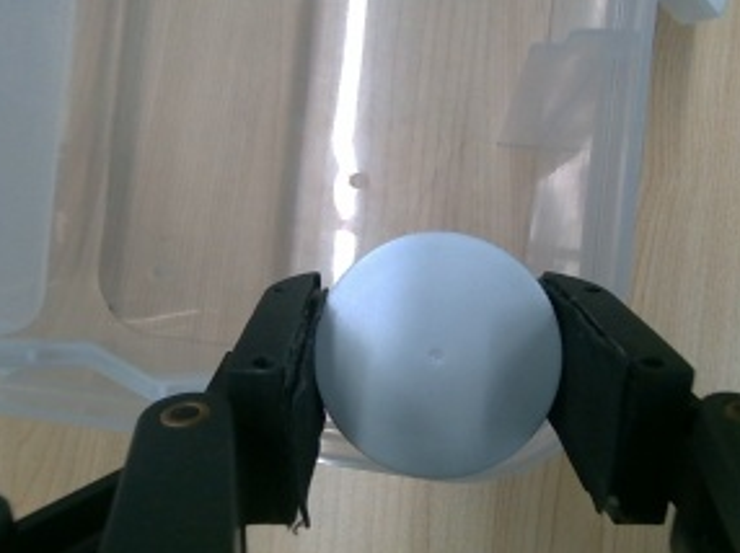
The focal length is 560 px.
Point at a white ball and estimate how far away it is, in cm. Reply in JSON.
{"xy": [438, 347], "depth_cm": 8.8}
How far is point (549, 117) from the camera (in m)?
0.22
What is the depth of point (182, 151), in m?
0.23
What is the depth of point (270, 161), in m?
0.23
